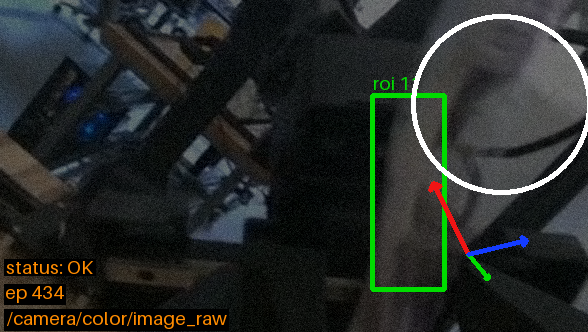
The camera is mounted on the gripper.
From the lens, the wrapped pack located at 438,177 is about 10.0 cm away.
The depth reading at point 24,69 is 315.3 cm.
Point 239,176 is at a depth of 187.4 cm.
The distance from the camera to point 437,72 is 9.4 cm.
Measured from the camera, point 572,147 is 58.1 cm away.
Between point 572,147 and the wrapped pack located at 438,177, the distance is 55.6 cm.
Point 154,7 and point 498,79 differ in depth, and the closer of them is point 498,79.
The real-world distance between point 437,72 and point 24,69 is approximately 348.5 cm.
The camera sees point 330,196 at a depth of 20.2 cm.
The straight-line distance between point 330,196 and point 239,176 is 168.4 cm.
